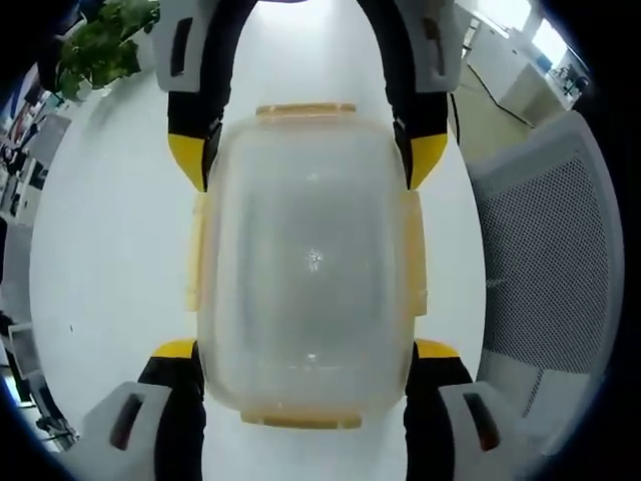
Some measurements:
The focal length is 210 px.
The point at (278, 178) — depth?
A: 26.3 cm
B: 9.1 cm
C: 15.5 cm
D: 5.4 cm
Answer: C: 15.5 cm
I want the one farther from the camera, the point at (330, 86) or the point at (271, 161).
A: the point at (271, 161)
B: the point at (330, 86)
Answer: B: the point at (330, 86)
Compared with the point at (424, 185), is the point at (184, 131) closer to the camera?
A: No
B: Yes
Answer: B: Yes
How far from the camera would you say the point at (457, 368) is?
A: 3.1 cm
B: 28.6 cm
C: 13.6 cm
D: 6.5 cm
Answer: D: 6.5 cm
Camera-to-point at (371, 211) range?
A: 15.3 cm
B: 5.1 cm
C: 8.8 cm
Answer: A: 15.3 cm
How far is the point at (184, 131) away from the point at (457, 368)?
A: 31.6 cm
B: 16.7 cm
Answer: B: 16.7 cm
